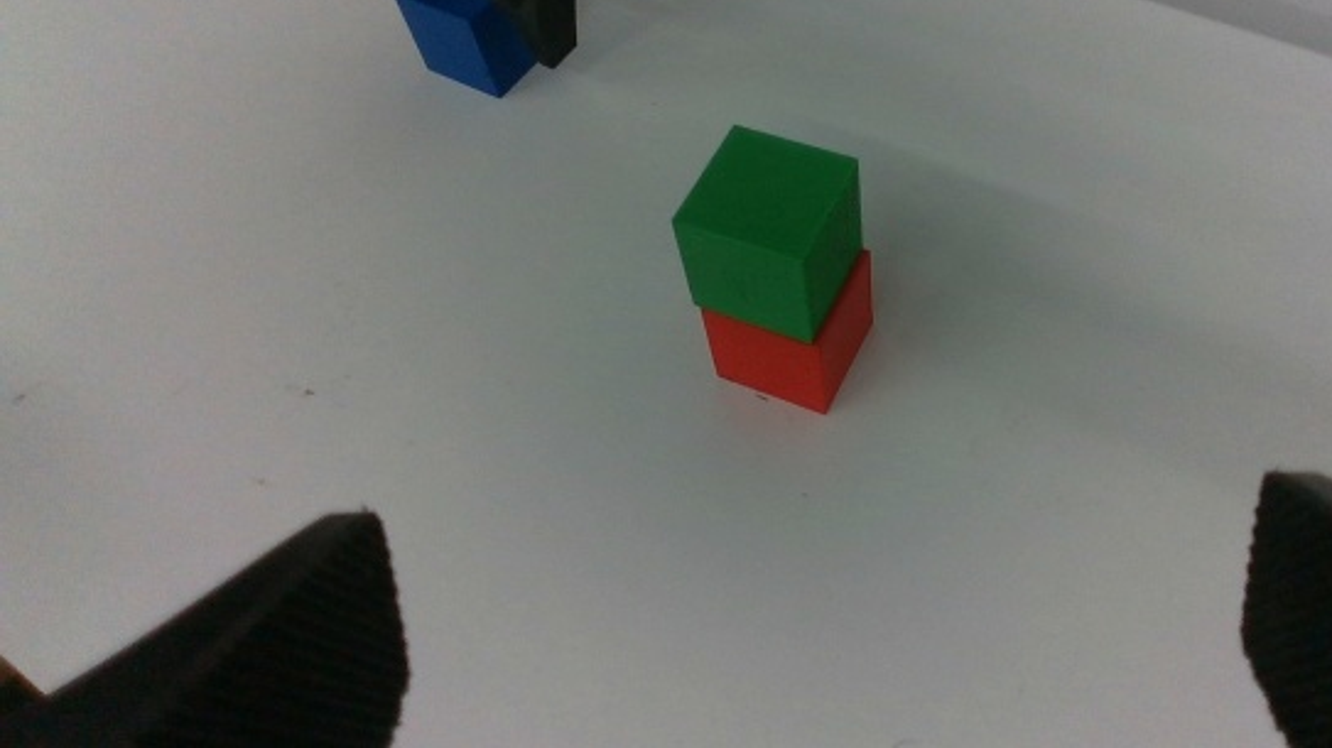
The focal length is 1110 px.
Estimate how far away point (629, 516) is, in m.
0.427
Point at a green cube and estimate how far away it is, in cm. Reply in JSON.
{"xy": [766, 221], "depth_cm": 37.9}
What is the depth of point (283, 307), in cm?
49.3
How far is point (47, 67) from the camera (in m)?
0.590
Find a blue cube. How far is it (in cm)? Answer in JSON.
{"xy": [472, 45], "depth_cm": 53.9}
